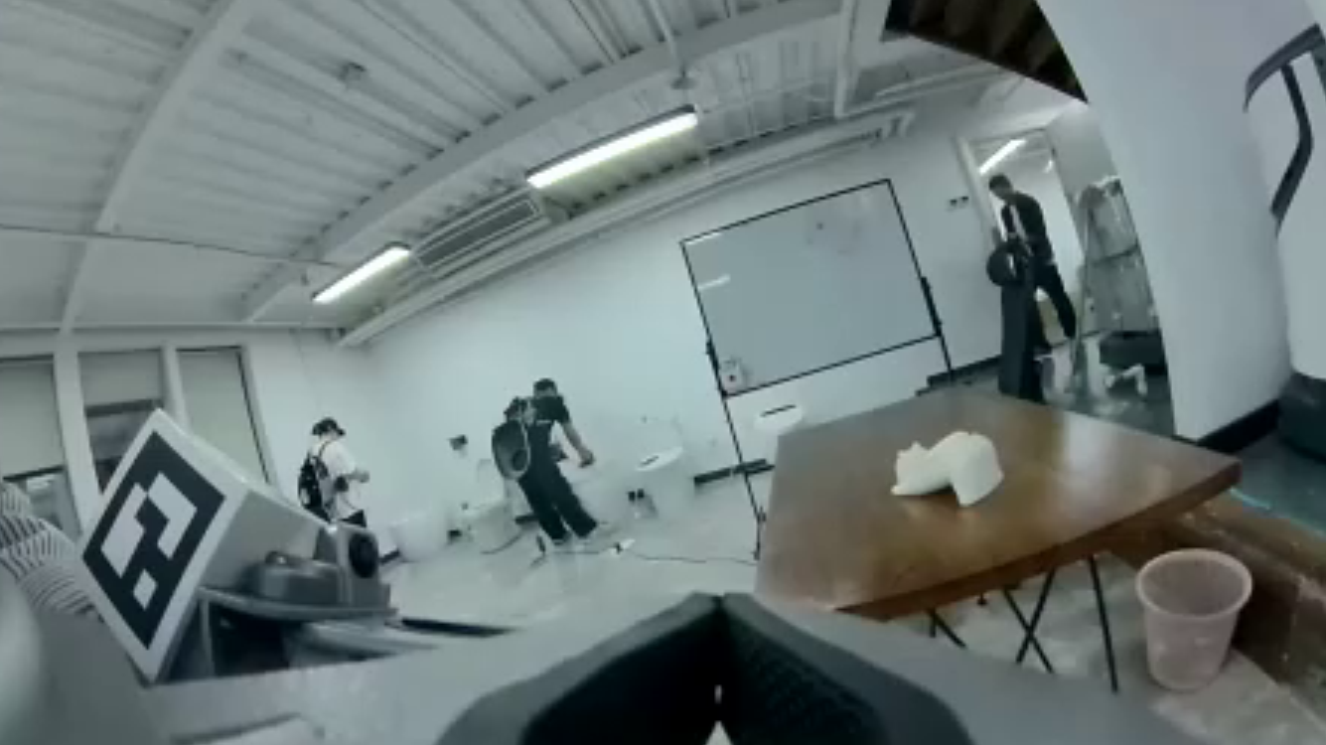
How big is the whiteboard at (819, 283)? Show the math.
Physical span ~ 118.1 cm
Edge pixels: (705, 317), (914, 256)
Apparent span = sqrt((914 - 705)**2 + (317 - 256)**2) = 218 px
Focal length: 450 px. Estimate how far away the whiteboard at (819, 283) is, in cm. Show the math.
Distance = focal length * physical span / apparent span = 450 * 118.1 / 218 = 243.8 cm
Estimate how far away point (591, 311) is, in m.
4.029
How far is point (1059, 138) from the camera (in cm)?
329.4
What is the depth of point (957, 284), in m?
3.655
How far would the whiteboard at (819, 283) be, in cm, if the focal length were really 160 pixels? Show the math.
Distance = focal length * physical span / apparent span = 160 * 118.1 / 218 = 86.7 cm
